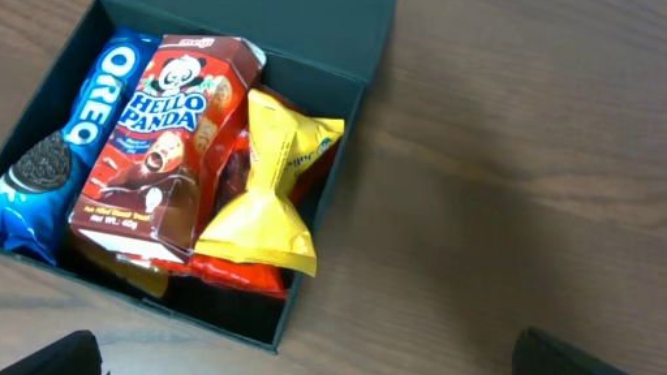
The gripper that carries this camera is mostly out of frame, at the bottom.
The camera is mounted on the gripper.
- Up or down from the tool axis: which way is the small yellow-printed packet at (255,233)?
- Down.
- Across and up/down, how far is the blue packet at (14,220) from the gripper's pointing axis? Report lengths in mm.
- 154 millimetres to the left and 29 millimetres down.
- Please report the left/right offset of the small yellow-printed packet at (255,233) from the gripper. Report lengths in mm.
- 24 millimetres to the left.
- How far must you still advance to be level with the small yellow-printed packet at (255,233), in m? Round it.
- 0.12 metres.
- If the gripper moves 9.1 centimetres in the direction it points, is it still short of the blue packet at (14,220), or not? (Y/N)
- Y.
